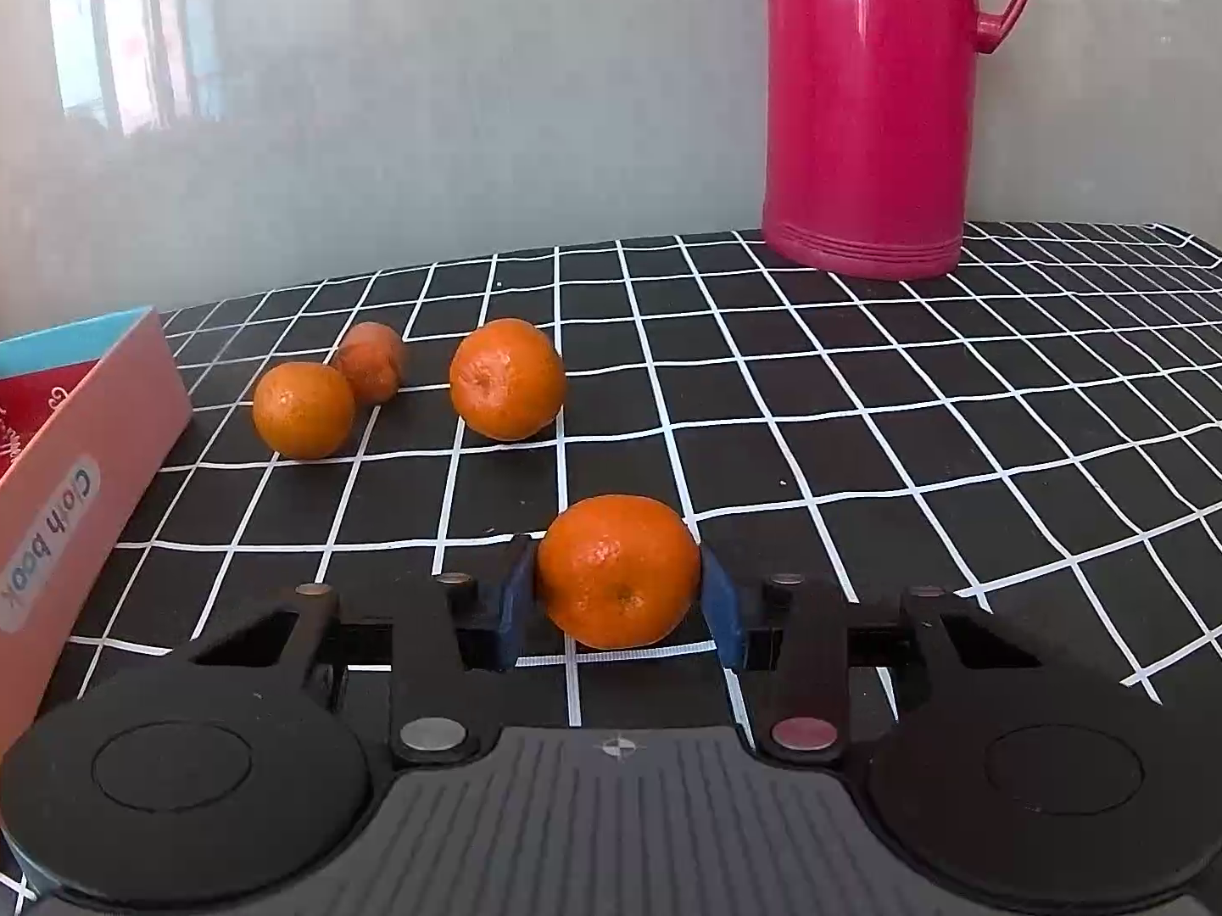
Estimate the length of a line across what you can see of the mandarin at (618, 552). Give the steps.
True span ≈ 3.4 cm
Endpoints: (618, 494), (618, 650)
Apparent span = 650 - 494 = 156 px
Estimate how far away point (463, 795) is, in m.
0.050
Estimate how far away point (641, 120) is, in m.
0.394
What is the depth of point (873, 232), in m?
0.332
